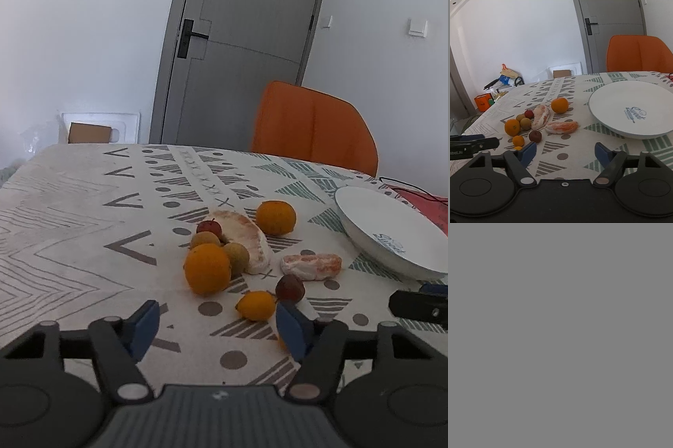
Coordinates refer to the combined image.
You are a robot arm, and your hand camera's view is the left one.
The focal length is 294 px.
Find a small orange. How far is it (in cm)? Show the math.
Location: (256, 305)
Edge pixels: (245, 317), (269, 293)
Size in the image = sqrt((269 - 245)^2 + (317 - 293)^2) = 34 px
Real size: about 2.5 cm
Distance = focal length * real size / size in the image = 294 * 2.5 / 34 = 21.6 cm
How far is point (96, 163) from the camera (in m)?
0.388
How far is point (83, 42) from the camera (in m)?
1.186
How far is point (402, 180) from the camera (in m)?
1.018
